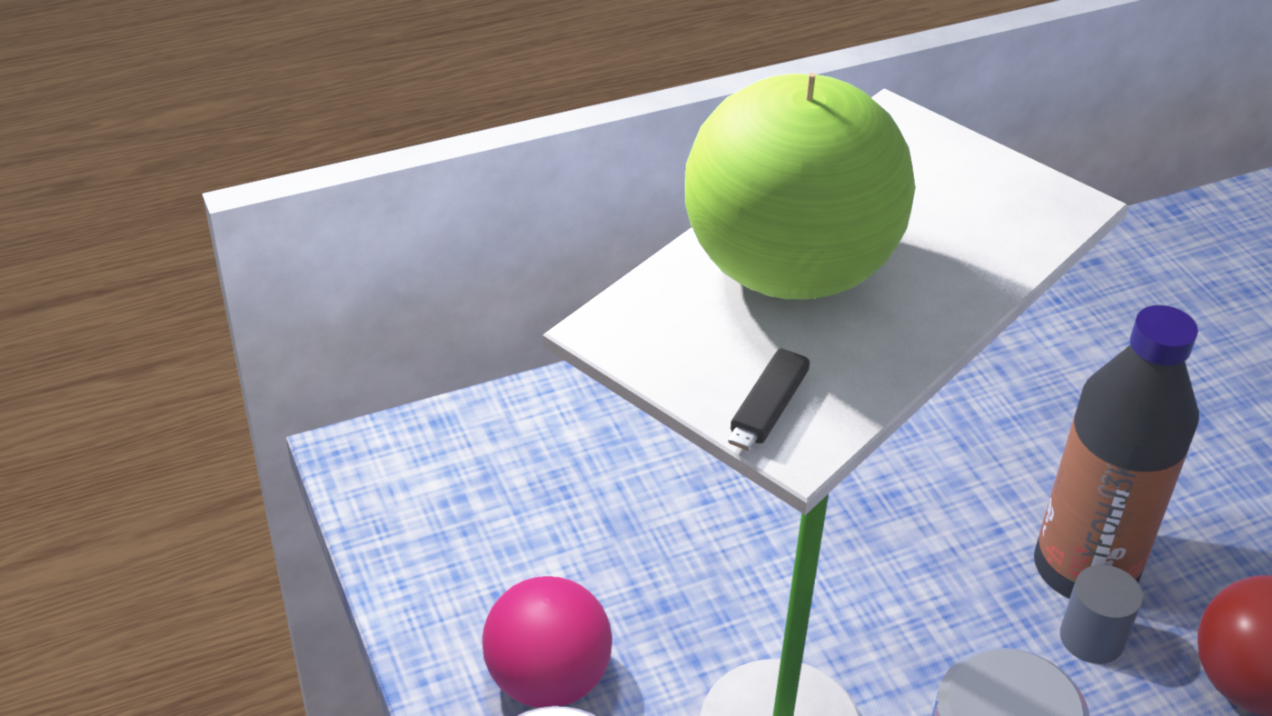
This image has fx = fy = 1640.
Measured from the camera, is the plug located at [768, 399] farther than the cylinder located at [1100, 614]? no
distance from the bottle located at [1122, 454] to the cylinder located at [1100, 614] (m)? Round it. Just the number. 0.09
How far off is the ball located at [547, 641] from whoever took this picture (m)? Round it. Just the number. 0.81
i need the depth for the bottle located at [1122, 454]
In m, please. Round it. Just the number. 0.83
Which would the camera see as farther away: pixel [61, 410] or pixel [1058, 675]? pixel [61, 410]
